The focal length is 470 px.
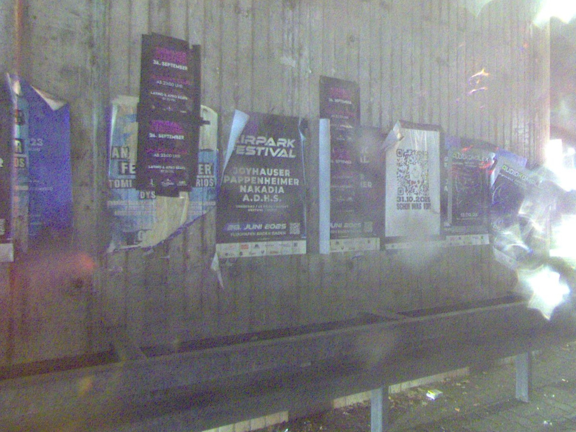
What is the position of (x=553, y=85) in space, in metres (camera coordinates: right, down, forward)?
(2.40, -1.13, 4.05)

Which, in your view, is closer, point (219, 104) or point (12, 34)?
point (12, 34)

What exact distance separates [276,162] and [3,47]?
1472mm

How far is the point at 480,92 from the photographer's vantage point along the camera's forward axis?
3839 mm

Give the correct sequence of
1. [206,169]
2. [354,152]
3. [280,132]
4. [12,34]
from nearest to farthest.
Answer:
[12,34]
[206,169]
[280,132]
[354,152]

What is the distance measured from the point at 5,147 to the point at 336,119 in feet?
6.19

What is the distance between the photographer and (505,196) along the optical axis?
3774mm

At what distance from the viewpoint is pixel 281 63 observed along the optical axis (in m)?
2.91

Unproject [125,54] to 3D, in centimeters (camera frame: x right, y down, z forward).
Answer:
(-84, -80, 246)

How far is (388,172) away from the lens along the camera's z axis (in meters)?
3.37

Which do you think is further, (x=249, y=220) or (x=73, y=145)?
(x=249, y=220)

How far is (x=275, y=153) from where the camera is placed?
116 inches

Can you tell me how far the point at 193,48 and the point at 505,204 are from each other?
2720 millimetres

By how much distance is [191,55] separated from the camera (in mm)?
2599

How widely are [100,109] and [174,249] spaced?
79cm

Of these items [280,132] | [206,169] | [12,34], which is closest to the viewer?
[12,34]

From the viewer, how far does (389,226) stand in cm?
334

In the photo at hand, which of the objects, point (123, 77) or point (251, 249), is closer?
point (123, 77)

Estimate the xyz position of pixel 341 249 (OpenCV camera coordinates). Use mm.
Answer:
(366, 213, 3160)

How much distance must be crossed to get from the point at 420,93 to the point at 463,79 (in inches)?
20.2

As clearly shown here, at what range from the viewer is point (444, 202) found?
3605 mm

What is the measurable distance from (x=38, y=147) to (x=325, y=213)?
63.7 inches

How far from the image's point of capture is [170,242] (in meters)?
2.61
